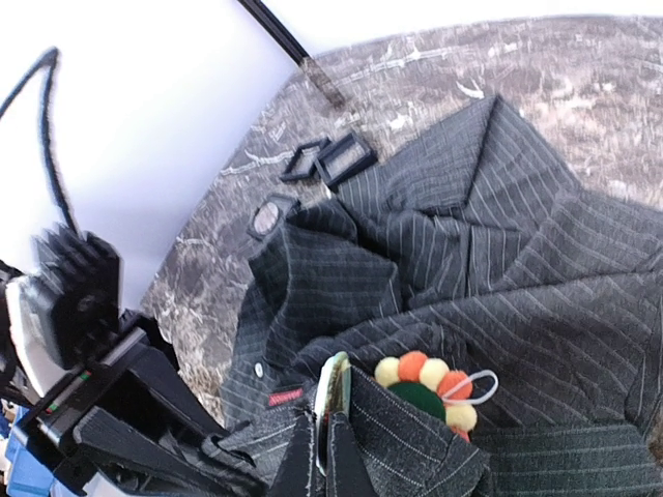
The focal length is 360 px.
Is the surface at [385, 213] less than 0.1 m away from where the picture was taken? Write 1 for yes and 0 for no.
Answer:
0
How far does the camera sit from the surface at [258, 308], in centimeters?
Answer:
38.3 cm
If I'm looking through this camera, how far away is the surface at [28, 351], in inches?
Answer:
5.3 in
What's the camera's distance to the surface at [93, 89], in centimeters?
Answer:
51.7 cm
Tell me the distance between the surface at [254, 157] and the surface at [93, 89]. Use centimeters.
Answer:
34.3 cm
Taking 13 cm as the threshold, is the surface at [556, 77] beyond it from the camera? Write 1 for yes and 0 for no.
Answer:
1
